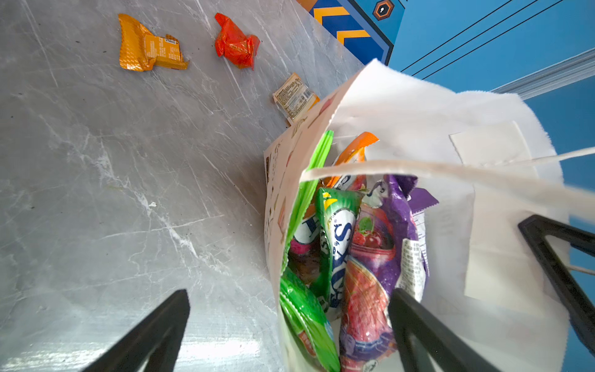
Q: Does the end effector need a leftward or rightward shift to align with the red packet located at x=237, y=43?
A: left
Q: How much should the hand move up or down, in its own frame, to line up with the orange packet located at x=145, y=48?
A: 112 mm up
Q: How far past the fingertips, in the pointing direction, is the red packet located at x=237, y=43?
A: 337 mm
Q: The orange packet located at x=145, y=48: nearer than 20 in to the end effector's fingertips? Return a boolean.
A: true
